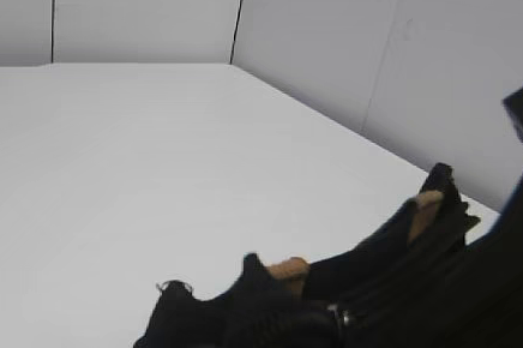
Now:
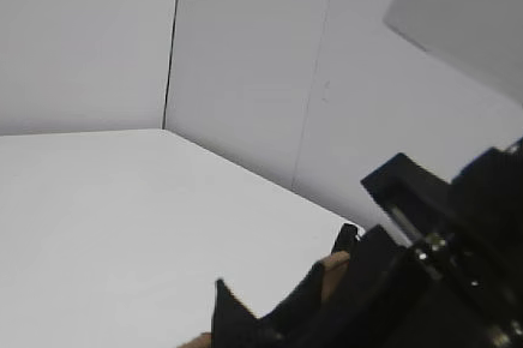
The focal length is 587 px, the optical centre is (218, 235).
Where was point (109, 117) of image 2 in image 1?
[178, 49]
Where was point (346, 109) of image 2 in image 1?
[428, 50]
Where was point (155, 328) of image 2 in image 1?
[222, 259]
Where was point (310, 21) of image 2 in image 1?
out of view
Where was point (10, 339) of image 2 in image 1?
[83, 258]
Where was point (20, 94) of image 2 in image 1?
[92, 20]
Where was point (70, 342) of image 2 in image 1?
[140, 266]
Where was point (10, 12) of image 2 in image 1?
out of view
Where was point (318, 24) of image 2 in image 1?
out of view
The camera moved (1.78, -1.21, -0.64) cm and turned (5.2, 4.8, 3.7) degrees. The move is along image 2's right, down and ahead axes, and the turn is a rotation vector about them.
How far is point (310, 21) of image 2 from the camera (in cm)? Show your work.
Match in image 1: out of view, so can't triangulate
Depth ~ 89.6 cm
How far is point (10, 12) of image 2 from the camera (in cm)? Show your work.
Match in image 1: out of view, so can't triangulate
Depth ~ 84.4 cm
